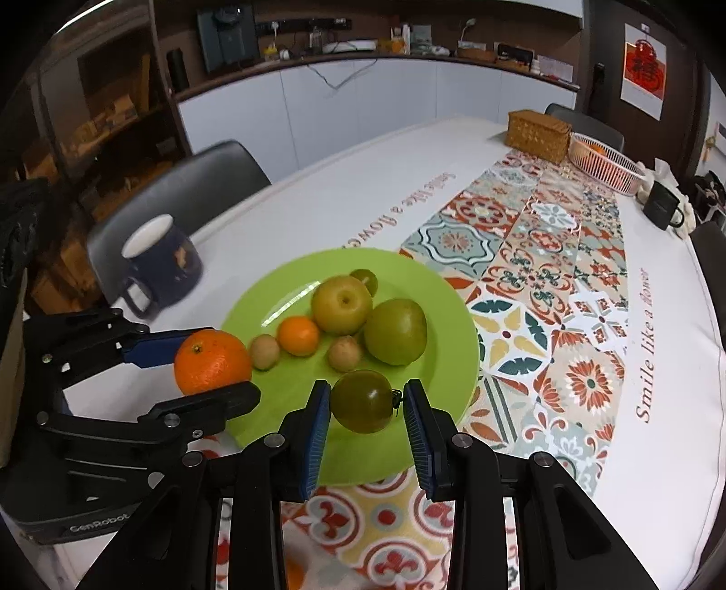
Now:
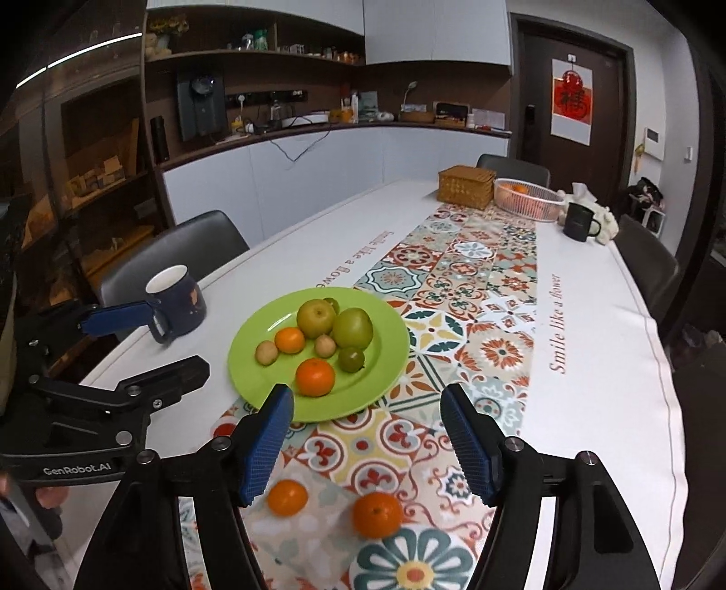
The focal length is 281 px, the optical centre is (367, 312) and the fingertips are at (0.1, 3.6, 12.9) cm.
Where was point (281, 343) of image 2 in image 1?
[285, 339]
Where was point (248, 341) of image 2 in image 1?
[243, 329]
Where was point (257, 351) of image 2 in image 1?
[252, 347]
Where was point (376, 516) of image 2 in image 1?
out of view
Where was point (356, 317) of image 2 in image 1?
[405, 314]
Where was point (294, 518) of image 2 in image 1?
out of view
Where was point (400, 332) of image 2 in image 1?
[467, 337]
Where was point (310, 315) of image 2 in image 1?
[331, 304]
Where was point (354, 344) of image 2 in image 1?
[395, 358]
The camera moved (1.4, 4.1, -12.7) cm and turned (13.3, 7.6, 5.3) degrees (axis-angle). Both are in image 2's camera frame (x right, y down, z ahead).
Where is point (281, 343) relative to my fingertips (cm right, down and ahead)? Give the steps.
In image 1: (285, 339)
Lens distortion: small
Corrected for the turn = (285, 339) rotated by (-13.3, -7.6, -5.3) degrees = (243, 421)
Shift in y = 421 − 343 = 78 px
Pixels from centre = 421 − 312 = 109 px
Depth = (focal length × move down − pixels from centre × move ahead) ÷ shift = (281 × 4.1 − 109 × (-12.7)) ÷ 78 = (1152.1 − (-1384.3)) ÷ 78 = 2536.4 ÷ 78 = 32.5 cm
Right of the camera ≈ -10.3 cm
Down from the camera ≈ 3.7 cm
From the fingertips = (right, down, depth) − fingertips = (-10.3, 3.7, 32.5) − (0.1, 3.6, 12.9) = (-10.4, 0.1, 19.6) cm
If I closed now, would that point be between the fingertips? no
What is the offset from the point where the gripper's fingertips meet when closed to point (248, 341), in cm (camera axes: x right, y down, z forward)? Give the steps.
In image 1: (243, 329)
Lens distortion: small
Corrected for the turn = (243, 329) rotated by (-13.3, -7.6, -5.3) degrees = (193, 416)
Shift in y = 416 − 341 = 75 px
Pixels from centre = 416 − 312 = 104 px
Depth = (focal length × move down − pixels from centre × move ahead) ÷ shift = (281 × 4.1 − 104 × (-12.7)) ÷ 75 = (1152.1 − (-1320.8)) ÷ 75 = 2472.9 ÷ 75 = 33.0 cm
Right of the camera ≈ -14.8 cm
Down from the camera ≈ 3.7 cm
From the fingertips = (right, down, depth) − fingertips = (-14.8, 3.7, 33.0) − (0.1, 3.6, 12.9) = (-14.9, 0.1, 20.1) cm
If I closed now, would that point be between the fingertips? no
